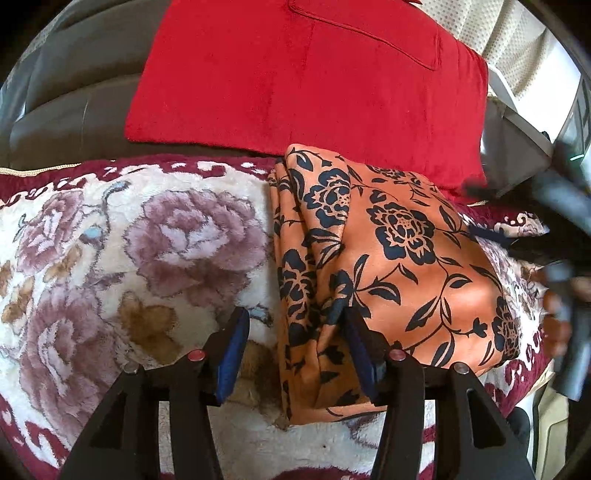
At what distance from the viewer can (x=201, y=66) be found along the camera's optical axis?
267mm

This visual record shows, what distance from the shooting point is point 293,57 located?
29.7 cm

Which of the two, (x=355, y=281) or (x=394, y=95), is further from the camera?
(x=394, y=95)

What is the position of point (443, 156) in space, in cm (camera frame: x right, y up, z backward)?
(36.2, 23.2, -43.2)

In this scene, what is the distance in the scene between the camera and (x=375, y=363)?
2.89 inches

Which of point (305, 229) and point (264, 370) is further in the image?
point (305, 229)

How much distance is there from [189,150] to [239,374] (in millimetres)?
349

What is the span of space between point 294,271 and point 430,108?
1.718ft

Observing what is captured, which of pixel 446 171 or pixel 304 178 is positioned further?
pixel 446 171

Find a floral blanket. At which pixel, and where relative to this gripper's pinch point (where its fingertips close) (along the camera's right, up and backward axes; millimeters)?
(148,251), offset (-120, 35, -29)

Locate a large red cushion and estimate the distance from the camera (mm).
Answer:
[314,74], 319 mm

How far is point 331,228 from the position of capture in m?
0.158

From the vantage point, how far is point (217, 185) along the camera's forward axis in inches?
9.79

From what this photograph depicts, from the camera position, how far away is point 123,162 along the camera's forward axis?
26.8 cm

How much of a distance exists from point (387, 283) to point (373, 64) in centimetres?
45.3

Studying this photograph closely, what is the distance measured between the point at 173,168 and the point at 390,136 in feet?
1.322

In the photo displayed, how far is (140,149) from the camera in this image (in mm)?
296

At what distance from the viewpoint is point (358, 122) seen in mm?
371

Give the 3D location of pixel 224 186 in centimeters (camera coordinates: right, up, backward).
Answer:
(-8.2, 7.7, -25.0)
